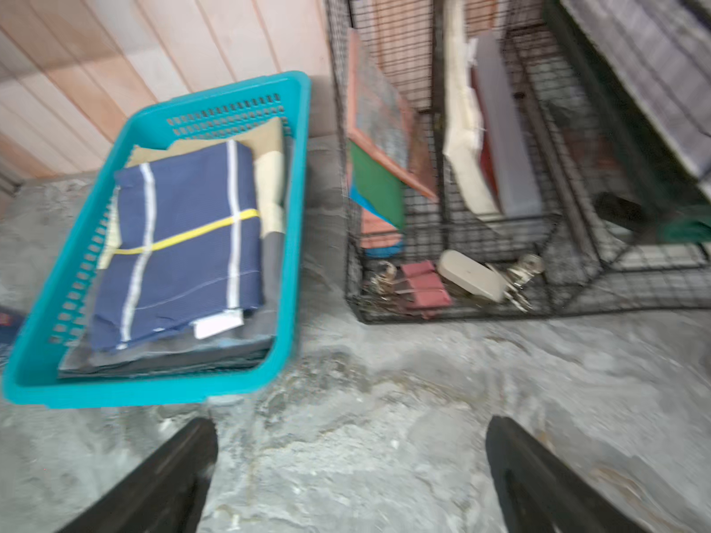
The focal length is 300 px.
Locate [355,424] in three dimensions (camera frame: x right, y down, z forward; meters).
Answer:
(0.000, 0.140, 0.285)

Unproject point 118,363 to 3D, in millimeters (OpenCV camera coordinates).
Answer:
(-214, 82, 274)

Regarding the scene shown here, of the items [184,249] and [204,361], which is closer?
[204,361]

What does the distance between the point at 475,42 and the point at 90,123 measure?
24.44 inches

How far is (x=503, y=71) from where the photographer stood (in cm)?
28.5

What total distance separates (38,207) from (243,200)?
1.770 ft

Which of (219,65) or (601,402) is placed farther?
(219,65)

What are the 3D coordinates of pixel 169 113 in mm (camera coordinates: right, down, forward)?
(-245, -188, 395)

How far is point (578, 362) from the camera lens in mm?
268

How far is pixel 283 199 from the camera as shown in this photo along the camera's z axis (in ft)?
1.130

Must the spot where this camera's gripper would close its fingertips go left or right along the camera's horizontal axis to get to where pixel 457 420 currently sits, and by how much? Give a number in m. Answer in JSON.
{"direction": "right", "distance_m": 0.090}

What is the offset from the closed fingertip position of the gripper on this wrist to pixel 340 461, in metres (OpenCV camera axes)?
(-0.016, 0.116, 0.178)

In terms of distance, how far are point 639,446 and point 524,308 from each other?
125mm

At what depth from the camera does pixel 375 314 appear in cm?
32.7

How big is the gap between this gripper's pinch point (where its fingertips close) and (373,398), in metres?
0.209

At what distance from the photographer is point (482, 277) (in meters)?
0.277

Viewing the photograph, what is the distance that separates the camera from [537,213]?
0.816ft

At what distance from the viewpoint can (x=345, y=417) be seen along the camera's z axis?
0.950ft

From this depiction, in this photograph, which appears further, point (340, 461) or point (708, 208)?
point (340, 461)

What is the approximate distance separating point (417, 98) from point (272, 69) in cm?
21.3

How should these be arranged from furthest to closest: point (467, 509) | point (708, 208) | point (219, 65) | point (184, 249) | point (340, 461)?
point (219, 65), point (184, 249), point (340, 461), point (467, 509), point (708, 208)

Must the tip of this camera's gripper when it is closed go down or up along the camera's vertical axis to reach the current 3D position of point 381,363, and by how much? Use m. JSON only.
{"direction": "down", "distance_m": 0.042}

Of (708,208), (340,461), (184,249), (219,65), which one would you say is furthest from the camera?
(219,65)

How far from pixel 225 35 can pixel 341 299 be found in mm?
364

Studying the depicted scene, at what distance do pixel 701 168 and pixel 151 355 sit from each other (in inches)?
15.18

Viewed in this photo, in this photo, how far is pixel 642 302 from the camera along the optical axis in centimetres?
27.8

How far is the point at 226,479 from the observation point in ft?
0.944
